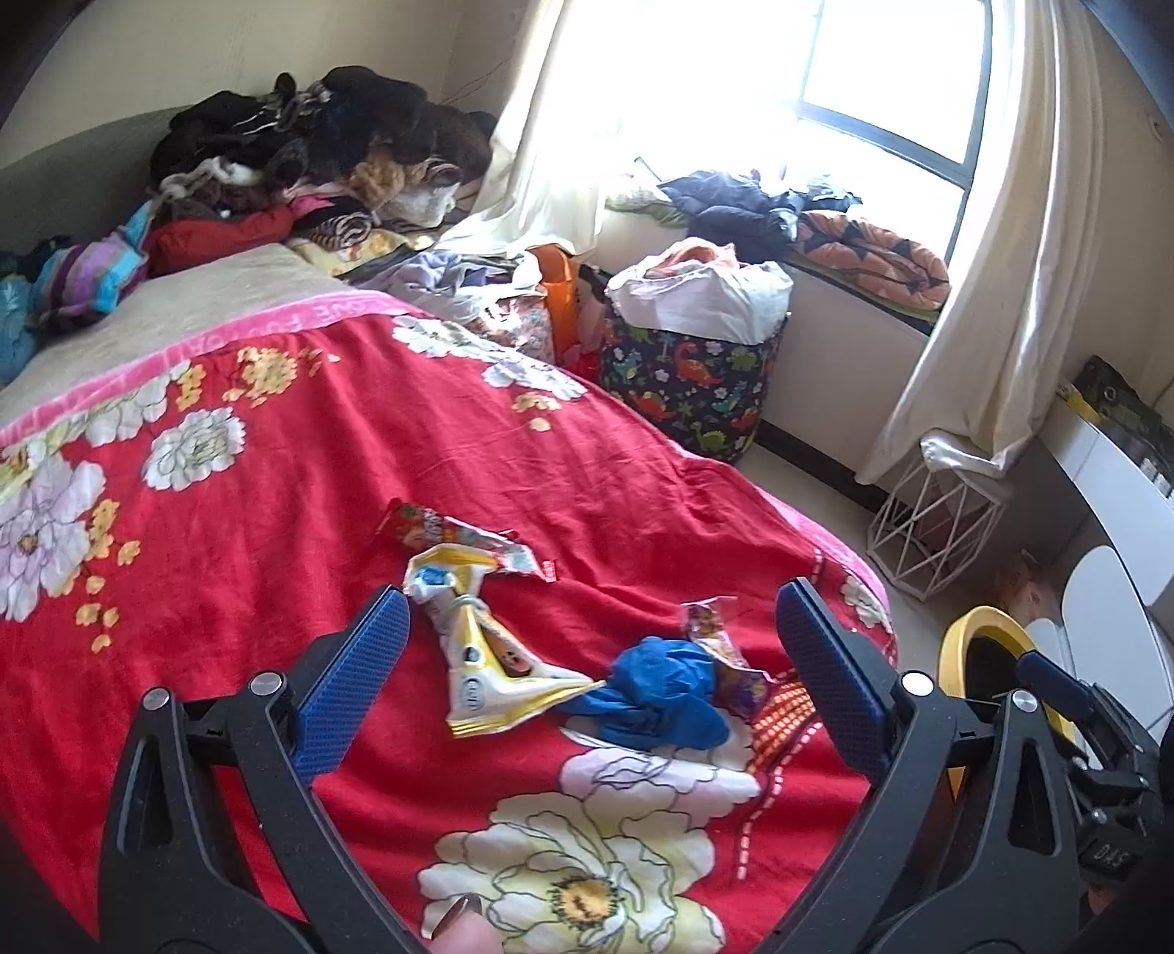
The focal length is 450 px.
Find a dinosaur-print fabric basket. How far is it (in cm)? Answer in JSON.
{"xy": [703, 389], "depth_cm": 114.5}
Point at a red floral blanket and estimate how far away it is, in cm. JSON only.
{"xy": [263, 442], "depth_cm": 30.5}
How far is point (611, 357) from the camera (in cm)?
129.5
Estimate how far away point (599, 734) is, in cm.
19.4
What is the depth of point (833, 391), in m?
1.32
